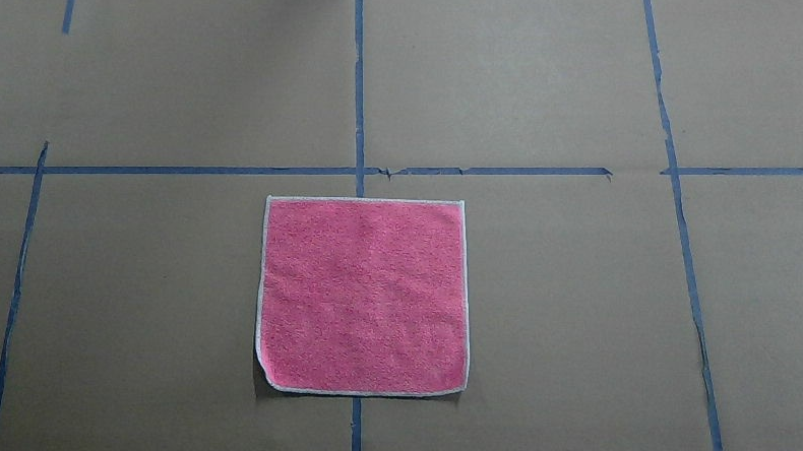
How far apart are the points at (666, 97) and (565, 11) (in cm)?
18.2
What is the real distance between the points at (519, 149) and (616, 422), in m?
0.351
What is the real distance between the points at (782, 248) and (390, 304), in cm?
48.1
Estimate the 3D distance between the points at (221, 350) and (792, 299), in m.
0.673
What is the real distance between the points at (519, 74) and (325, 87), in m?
0.260
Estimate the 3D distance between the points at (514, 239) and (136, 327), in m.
0.459
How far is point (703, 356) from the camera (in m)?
0.818
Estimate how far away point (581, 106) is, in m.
0.936
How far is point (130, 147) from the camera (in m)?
0.902
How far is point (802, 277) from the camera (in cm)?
85.3
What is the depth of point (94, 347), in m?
0.814
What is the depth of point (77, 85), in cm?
93.5
